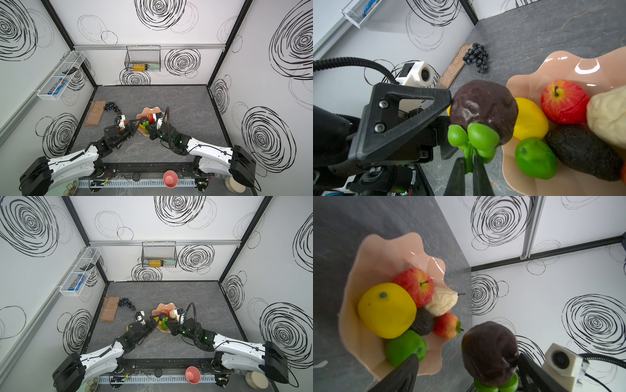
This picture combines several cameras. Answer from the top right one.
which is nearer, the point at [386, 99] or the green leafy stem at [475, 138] the green leafy stem at [475, 138]
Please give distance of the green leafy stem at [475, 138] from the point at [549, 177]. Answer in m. about 0.152 metres
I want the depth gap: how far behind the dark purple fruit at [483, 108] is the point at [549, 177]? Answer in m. about 0.081 metres
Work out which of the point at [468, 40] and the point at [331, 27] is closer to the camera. the point at [331, 27]
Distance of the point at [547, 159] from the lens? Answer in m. about 0.164 metres
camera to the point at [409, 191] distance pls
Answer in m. about 0.361 metres
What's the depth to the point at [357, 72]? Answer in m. about 0.484 metres
